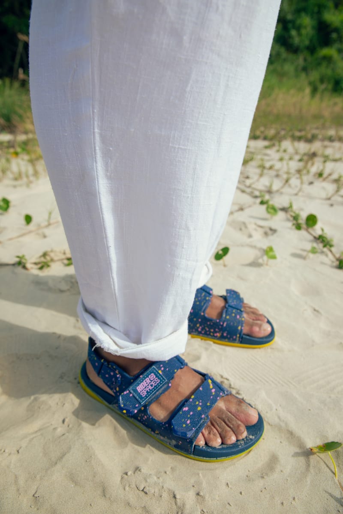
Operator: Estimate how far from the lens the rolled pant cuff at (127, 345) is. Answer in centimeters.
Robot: 61.1 cm
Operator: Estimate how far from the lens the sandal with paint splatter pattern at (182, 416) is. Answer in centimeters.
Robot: 62.5 cm
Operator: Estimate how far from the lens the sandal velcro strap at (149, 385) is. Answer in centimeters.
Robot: 63.4 cm
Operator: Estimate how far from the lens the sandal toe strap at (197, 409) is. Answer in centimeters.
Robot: 63.6 cm
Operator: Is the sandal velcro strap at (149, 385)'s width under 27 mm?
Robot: no
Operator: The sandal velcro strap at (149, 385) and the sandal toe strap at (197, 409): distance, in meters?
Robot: 0.074 m
